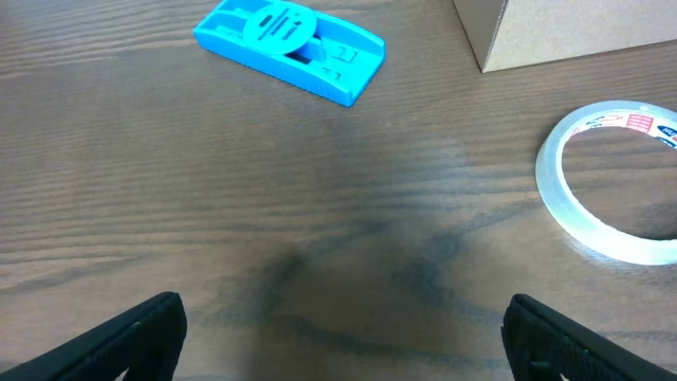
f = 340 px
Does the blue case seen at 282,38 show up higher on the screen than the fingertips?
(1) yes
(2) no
(1)
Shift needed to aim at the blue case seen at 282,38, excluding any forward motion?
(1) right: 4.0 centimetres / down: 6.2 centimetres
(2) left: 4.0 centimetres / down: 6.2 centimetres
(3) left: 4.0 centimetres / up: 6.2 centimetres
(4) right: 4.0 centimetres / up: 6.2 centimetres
(3)
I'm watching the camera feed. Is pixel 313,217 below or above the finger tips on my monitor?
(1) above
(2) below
(1)
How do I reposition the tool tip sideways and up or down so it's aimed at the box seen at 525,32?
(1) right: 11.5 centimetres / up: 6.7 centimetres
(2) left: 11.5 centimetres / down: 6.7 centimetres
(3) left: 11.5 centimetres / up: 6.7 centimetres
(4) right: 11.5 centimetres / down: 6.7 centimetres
(1)
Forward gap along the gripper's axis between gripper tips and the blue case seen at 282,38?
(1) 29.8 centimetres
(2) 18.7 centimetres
(2)
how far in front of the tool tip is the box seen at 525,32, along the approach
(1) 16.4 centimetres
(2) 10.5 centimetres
(1)
